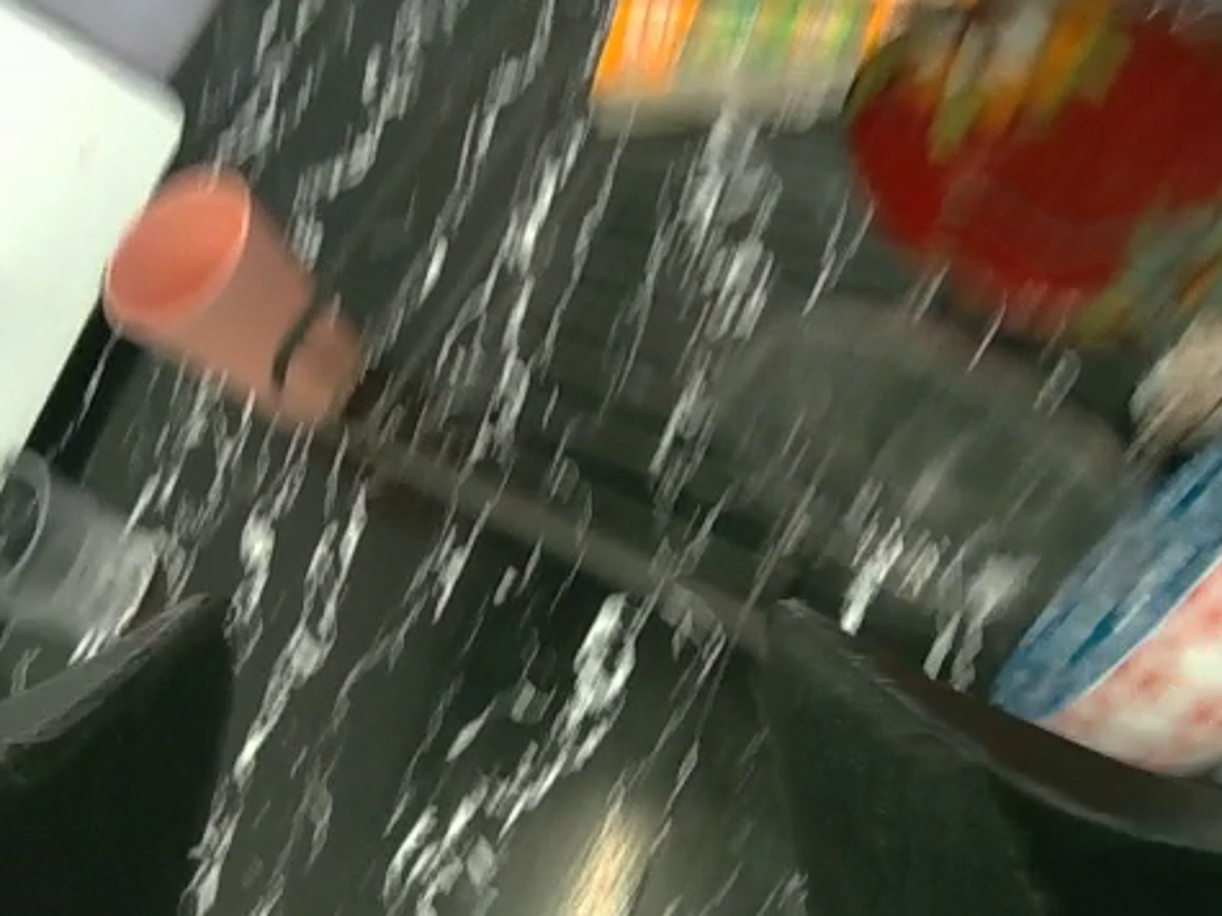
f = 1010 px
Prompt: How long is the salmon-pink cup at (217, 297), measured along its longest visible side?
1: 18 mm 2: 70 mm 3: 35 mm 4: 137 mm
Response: 4: 137 mm

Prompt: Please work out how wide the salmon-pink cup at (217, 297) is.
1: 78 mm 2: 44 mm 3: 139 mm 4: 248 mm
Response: 1: 78 mm

